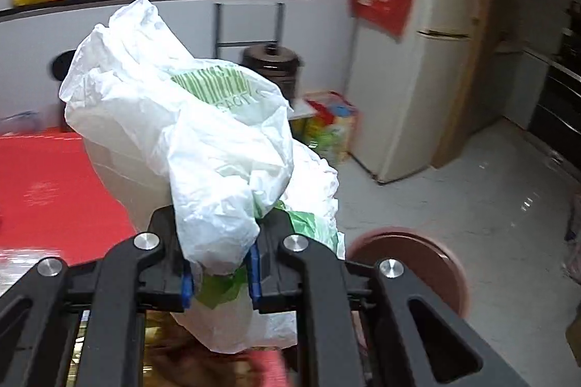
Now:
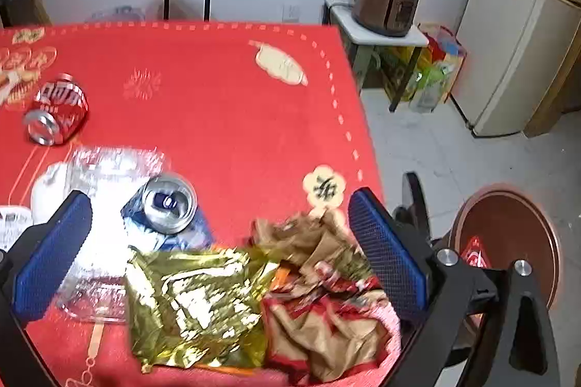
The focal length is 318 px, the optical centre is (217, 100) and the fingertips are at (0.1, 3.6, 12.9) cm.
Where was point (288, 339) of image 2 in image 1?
[172, 381]
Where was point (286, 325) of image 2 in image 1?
[169, 371]
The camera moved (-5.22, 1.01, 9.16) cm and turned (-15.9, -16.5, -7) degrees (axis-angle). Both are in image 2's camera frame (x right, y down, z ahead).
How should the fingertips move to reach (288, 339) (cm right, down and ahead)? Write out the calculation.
Same point in image 1: (172, 381)
Lens distortion: too large to triangulate
Depth by eye: about 18.5 cm
Right of the camera: about 5.4 cm
Down from the camera: about 18.1 cm
Offset = (right, down, depth) - fingertips = (5.4, 18.1, 18.5) - (0.1, 3.6, 12.9) = (5.3, 14.5, 5.6) cm
If I closed now, would that point be between the fingertips? no
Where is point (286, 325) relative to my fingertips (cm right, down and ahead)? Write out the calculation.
Same point in image 1: (169, 371)
Lens distortion: too large to triangulate
Depth by eye: about 19.2 cm
Right of the camera: about 5.2 cm
Down from the camera: about 17.1 cm
Offset = (right, down, depth) - fingertips = (5.2, 17.1, 19.2) - (0.1, 3.6, 12.9) = (5.1, 13.5, 6.3) cm
If I closed now, would that point be between the fingertips? no
